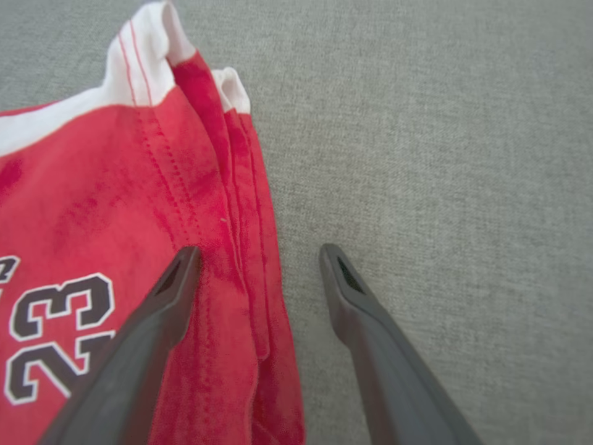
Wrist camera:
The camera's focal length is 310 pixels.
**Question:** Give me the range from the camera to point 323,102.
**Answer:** 0.131 meters

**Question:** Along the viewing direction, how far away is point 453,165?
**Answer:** 0.119 meters

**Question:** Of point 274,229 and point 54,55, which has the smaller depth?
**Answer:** Point 274,229

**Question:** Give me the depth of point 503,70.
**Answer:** 0.139 meters

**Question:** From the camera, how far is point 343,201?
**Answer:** 0.113 meters

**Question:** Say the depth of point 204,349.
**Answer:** 0.088 meters

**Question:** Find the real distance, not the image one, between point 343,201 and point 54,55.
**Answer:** 0.168 meters

